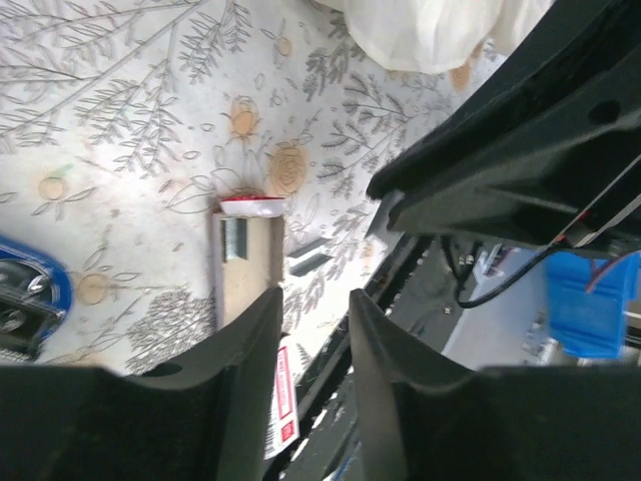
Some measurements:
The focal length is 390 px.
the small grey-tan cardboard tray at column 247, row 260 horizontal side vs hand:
left
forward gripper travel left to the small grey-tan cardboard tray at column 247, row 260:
46 mm
